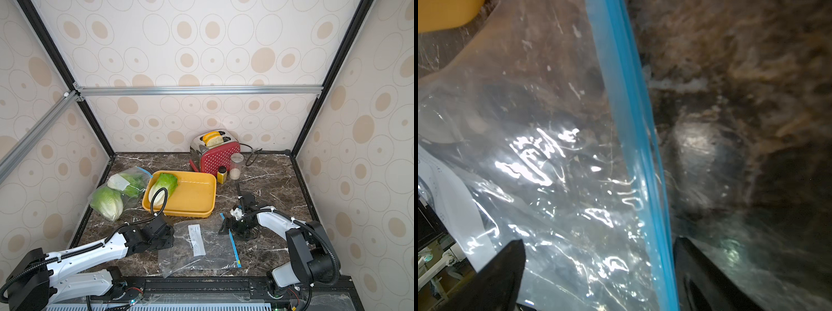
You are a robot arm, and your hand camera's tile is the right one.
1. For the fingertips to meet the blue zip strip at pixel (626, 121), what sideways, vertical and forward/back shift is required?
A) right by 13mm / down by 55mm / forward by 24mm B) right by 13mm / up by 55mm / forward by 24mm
B
